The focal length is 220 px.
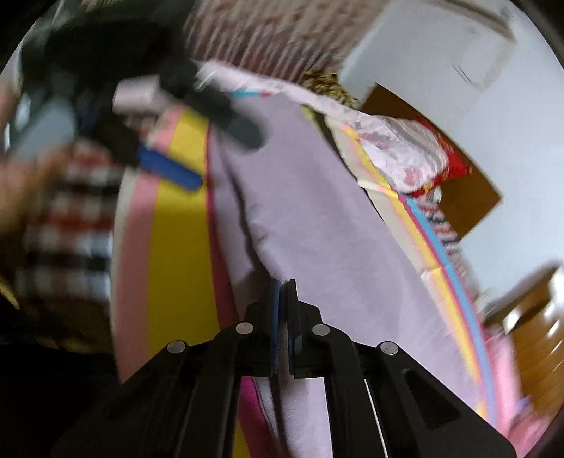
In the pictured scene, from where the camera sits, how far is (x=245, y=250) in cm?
14.8

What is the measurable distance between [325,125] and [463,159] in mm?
1341

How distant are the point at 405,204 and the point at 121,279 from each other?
48.4cm

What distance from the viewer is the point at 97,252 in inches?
9.32

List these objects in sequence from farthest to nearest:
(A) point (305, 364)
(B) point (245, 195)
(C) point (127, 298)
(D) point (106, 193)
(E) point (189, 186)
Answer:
(D) point (106, 193) → (B) point (245, 195) → (E) point (189, 186) → (C) point (127, 298) → (A) point (305, 364)

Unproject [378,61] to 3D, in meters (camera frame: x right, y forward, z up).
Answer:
(0.945, 1.484, 1.688)

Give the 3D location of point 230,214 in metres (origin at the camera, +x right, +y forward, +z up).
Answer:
(-0.039, 0.162, 0.014)

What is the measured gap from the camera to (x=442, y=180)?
103.8cm

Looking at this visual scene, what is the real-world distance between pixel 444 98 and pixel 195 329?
1.978m

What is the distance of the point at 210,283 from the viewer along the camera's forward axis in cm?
13.3

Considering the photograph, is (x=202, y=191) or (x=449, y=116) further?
(x=449, y=116)

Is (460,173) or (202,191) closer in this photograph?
(202,191)

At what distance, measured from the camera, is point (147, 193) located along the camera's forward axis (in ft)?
0.472

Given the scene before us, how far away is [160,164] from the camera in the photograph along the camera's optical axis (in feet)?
0.397

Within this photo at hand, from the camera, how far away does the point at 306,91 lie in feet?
3.325

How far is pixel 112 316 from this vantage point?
0.298 feet

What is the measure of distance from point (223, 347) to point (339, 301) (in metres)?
0.107
